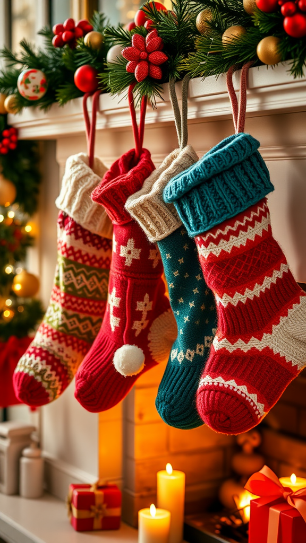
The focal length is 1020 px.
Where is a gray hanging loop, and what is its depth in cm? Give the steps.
Pixel: (177, 112)
Opposite edges: (182, 148), (184, 76)
Span in pixels = √((184 - 182)² + (148 - 76)²) = 72 px
True span ≈ 9.7 cm
Depth = focal length · true span / span in pixels = 1020 · 9.7 / 72 = 137.4 cm
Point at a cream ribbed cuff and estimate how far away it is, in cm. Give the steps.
Pixel: (153, 200)
Opposite edges: (146, 234), (188, 145)
Span in pixels = √((188 - 146)² + (234 - 145)²) = 98 px
True span ≈ 13.0 cm
Depth = focal length · true span / span in pixels = 1020 · 13.0 / 98 = 135.3 cm
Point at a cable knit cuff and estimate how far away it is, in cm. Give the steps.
Pixel: (220, 184)
Opposite edges: (178, 214), (259, 154)
Span in pixels = √((259 - 178)² + (214 - 154)²) = 101 px
True span ≈ 12.4 cm
Depth = focal length · true span / span in pixels = 1020 · 12.4 / 101 = 125.2 cm
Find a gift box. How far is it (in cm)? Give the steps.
Pixel: (94, 507)
Opposite edges: (67, 503), (120, 510)
Span in pixels = √((120 - 67)² + (510 - 503)²) = 53 px
True span ≈ 9.3 cm
Depth = focal length · true span / span in pixels = 1020 · 9.3 / 53 = 179.0 cm
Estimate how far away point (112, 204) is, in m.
1.400
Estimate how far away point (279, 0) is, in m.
1.224
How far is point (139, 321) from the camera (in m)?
1.443
